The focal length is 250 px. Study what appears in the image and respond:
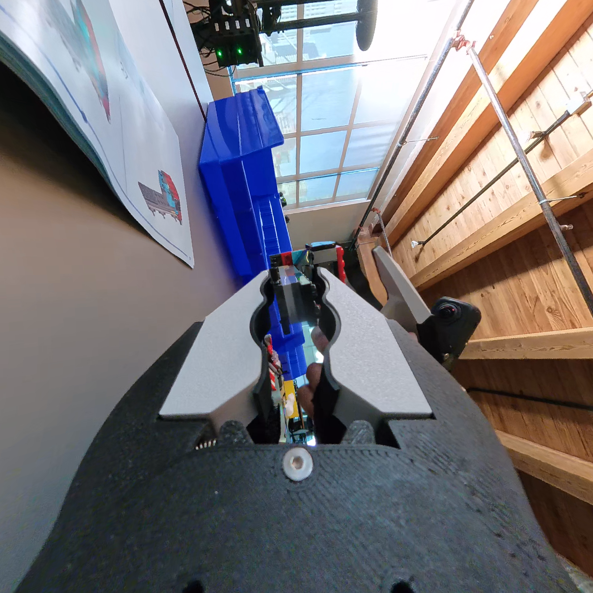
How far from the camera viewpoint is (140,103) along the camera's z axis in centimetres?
16.6

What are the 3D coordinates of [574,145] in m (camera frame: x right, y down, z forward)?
(2.290, -1.240, 2.049)

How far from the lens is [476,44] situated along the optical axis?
7.617 ft

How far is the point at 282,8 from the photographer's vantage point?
200.4 centimetres

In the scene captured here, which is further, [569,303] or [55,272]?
[569,303]

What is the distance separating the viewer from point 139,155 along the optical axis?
14.9 cm

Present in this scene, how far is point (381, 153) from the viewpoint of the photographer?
3.714 meters

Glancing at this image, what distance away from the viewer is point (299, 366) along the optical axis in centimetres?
67.6

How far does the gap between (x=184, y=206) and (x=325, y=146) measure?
3.856 meters

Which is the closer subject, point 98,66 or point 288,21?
point 98,66

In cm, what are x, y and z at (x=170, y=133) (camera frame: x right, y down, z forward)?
(-11.0, -14.2, 21.6)

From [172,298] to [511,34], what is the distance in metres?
3.687

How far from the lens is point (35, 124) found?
0.279ft

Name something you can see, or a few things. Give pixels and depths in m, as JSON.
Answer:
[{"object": "lego model", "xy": [295, 301], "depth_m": 0.114}]

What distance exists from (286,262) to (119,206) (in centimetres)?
8.9

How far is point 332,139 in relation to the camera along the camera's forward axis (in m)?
3.367

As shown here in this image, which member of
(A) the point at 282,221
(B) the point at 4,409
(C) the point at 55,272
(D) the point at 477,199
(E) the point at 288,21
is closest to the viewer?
(B) the point at 4,409

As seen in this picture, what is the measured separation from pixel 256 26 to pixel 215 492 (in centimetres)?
156.0
